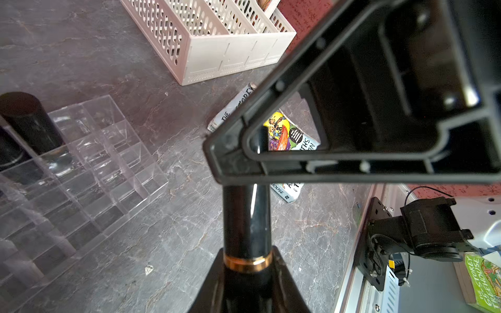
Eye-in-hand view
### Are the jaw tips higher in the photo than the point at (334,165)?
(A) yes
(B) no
B

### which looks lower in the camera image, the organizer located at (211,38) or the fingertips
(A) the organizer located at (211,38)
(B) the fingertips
B

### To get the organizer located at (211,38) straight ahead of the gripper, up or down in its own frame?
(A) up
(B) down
A

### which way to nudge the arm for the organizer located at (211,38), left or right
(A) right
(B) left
B

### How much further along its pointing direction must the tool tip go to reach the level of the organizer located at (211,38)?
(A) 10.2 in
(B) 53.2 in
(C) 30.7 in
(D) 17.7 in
A

